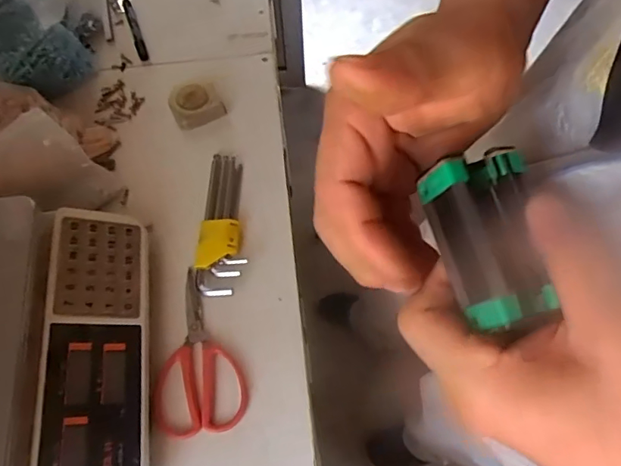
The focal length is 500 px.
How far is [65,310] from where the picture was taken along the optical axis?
517 millimetres

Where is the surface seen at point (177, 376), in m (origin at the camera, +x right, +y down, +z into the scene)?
(-0.148, 0.159, 0.550)

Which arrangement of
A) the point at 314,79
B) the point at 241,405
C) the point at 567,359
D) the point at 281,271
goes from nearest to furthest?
the point at 567,359, the point at 241,405, the point at 281,271, the point at 314,79

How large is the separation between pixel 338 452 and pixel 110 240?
2.910 feet

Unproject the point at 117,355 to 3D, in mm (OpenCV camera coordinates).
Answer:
(-205, 130, 528)

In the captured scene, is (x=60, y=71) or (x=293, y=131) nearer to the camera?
(x=60, y=71)

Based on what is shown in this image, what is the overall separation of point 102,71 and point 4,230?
0.939 ft

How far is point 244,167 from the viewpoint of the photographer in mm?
677

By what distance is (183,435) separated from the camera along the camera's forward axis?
1.718 ft

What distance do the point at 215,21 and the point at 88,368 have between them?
58.1 centimetres

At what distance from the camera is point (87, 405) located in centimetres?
49.3

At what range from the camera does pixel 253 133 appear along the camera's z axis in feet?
2.324

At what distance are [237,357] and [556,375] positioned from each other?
42.4 centimetres

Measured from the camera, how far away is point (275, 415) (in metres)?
0.547

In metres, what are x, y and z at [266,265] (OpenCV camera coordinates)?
(-0.053, 0.039, 0.598)

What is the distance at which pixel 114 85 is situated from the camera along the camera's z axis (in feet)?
2.481

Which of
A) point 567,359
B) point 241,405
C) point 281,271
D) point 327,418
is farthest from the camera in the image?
point 327,418

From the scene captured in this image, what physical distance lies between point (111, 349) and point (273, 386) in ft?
0.592

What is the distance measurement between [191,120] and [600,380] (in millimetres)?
618

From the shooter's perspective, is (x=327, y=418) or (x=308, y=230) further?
(x=308, y=230)

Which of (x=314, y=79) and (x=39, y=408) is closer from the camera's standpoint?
(x=39, y=408)

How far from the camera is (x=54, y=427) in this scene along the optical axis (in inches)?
18.45

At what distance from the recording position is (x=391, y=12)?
1839 mm
